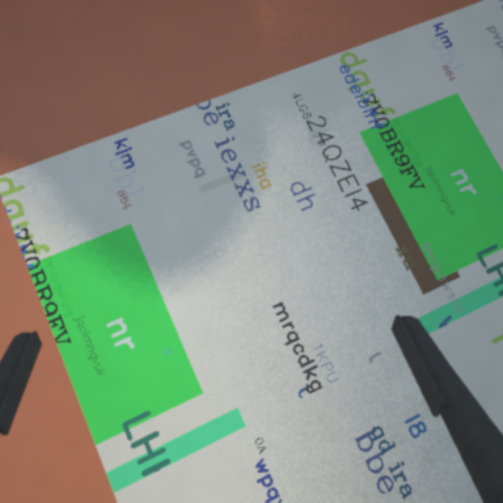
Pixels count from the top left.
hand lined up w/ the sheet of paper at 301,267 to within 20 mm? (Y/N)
N.
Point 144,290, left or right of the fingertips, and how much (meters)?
0.03 m left, more or less.
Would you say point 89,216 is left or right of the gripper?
Left, I think.
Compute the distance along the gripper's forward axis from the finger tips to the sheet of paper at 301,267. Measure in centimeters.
Roughly 6 cm.
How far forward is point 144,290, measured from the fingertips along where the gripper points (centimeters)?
It's 5 cm.
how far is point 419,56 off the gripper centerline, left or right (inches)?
Probably 4 in right.
